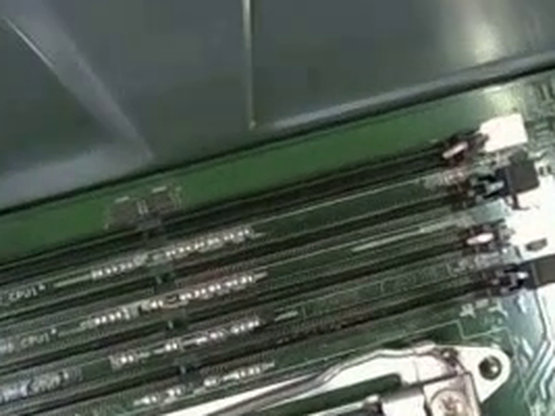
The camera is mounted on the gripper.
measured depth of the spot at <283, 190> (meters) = 0.19
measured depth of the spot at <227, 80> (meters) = 0.13
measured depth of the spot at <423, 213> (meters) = 0.19
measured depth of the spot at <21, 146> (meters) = 0.14
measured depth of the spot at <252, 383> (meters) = 0.18
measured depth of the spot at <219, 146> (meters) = 0.18
